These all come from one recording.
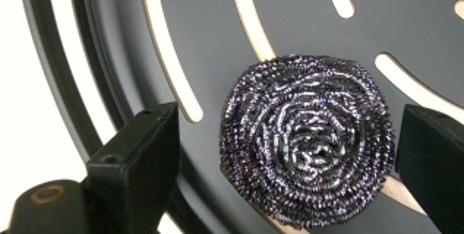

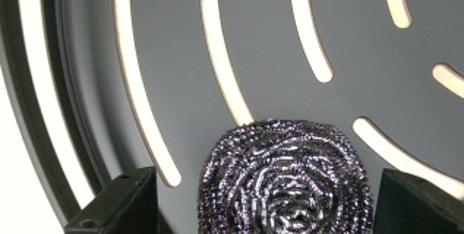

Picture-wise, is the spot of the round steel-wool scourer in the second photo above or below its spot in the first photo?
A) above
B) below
B) below
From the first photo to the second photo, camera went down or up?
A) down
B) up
B) up
